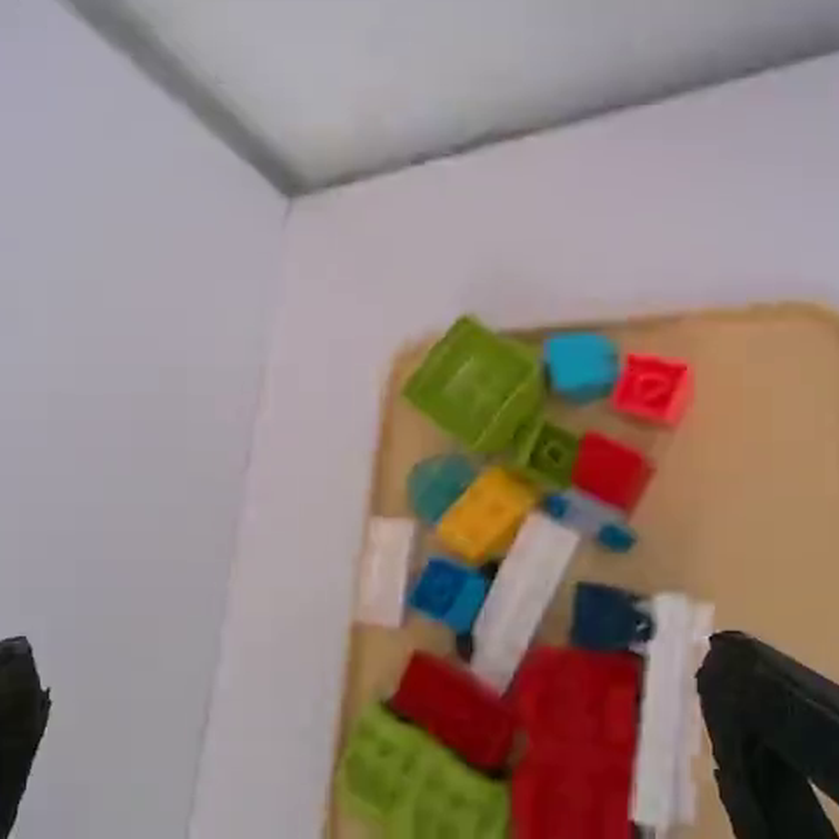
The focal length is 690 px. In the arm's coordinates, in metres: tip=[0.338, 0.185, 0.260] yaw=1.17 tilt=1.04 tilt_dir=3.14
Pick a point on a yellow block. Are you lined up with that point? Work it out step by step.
Yellow block: at (488, 514)
Where the gripper would land if lowered straight down: (719, 733)
Offset right in the picture ≈ -0.091 m
Offset up in the picture ≈ 0.116 m
Picture right, in the arm's axes = (cos(yaw), sin(yaw)) = (cos(1.17), sin(1.17)) = (0.390, 0.921)
Picture up, in the arm's axes = (-sin(yaw), cos(yaw)) = (-0.921, 0.390)
Move = offset right * picture right + offset up * picture up = -0.091 * (0.390, 0.921) + 0.116 * (-0.921, 0.390) = (-0.142, -0.039) m
Goal = tip + move = (0.338, 0.185) + (-0.142, -0.039) = (0.196, 0.146) m
Length of the move = sqrt((-0.142)^2 + (-0.039)^2) = 0.147 m
Lined up (within 0.02 m)? 0.147 >= 0.02, so no
